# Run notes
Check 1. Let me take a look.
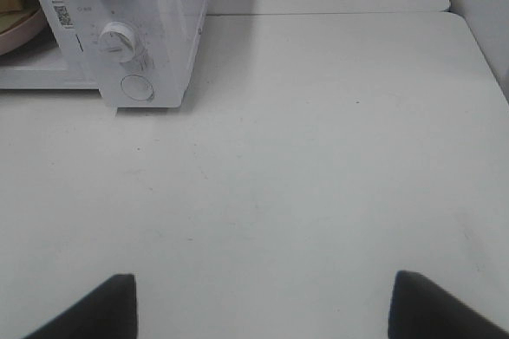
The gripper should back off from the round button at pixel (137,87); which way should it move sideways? Right.
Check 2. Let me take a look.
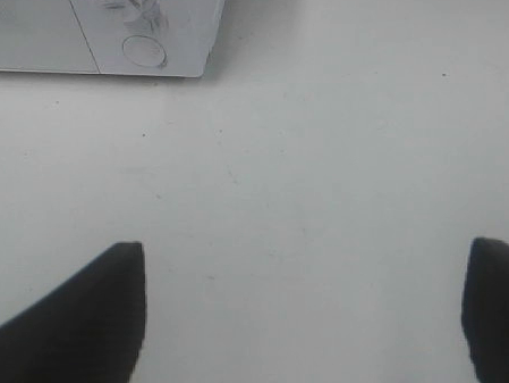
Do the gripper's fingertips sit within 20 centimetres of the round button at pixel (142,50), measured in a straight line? No.
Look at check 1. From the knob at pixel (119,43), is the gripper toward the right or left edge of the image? Right.
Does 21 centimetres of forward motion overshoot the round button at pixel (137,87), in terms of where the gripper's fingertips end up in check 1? No.
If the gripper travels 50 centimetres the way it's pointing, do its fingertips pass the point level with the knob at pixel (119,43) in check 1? Yes.
